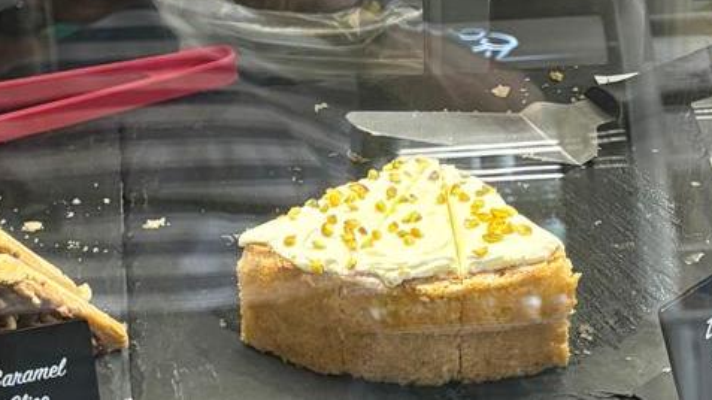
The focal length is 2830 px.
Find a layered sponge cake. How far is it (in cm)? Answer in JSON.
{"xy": [406, 281], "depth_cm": 121.4}
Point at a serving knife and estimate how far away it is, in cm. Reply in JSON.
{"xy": [585, 112], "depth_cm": 133.3}
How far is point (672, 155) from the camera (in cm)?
132.5
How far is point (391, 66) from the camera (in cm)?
134.1
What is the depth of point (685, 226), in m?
1.286
